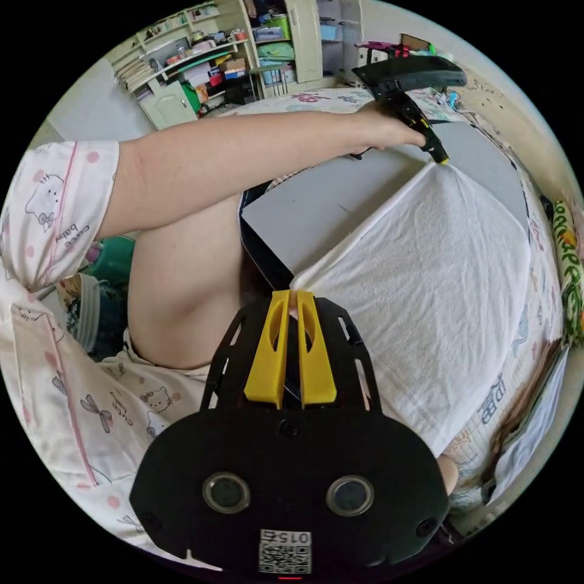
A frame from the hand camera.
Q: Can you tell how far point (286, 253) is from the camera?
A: 0.203 metres
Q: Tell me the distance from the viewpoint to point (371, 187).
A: 0.207 metres
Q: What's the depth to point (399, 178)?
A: 0.205 metres
